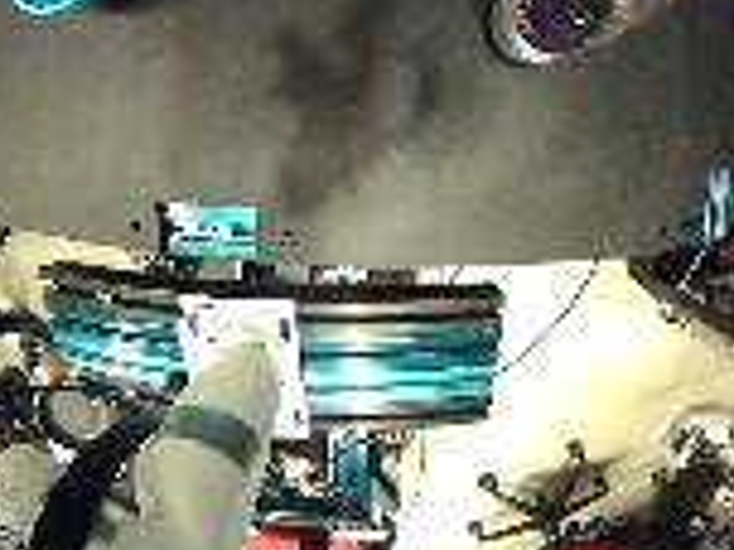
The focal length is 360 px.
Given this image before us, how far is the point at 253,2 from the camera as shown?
0.248 metres

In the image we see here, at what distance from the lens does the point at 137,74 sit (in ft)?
0.902

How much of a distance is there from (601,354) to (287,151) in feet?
4.510

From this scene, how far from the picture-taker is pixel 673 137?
267mm

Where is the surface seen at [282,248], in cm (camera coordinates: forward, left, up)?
(31.7, 7.1, 2.0)

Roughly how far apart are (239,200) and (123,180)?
0.393ft

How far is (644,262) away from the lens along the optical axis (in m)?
0.954

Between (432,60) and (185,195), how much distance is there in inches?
9.56

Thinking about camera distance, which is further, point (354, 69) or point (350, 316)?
point (350, 316)

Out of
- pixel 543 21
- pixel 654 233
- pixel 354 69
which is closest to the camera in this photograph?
pixel 543 21

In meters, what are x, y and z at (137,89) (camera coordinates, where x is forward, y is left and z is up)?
(0.279, 0.216, 0.146)

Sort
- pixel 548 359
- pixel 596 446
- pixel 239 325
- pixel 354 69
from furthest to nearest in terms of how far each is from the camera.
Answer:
pixel 596 446 > pixel 548 359 > pixel 239 325 > pixel 354 69

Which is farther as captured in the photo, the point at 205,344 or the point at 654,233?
the point at 205,344

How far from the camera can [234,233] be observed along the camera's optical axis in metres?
0.318

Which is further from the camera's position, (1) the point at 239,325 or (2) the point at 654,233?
(1) the point at 239,325

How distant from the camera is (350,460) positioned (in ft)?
1.964

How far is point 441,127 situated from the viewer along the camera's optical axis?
0.274m

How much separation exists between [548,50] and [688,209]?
0.844 ft

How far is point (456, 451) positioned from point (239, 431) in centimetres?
124.5

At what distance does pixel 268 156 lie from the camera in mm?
292

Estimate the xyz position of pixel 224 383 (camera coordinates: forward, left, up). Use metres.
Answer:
(0.366, 0.137, -0.111)

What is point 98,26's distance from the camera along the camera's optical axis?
26.1 cm

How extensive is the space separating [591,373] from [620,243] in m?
1.200
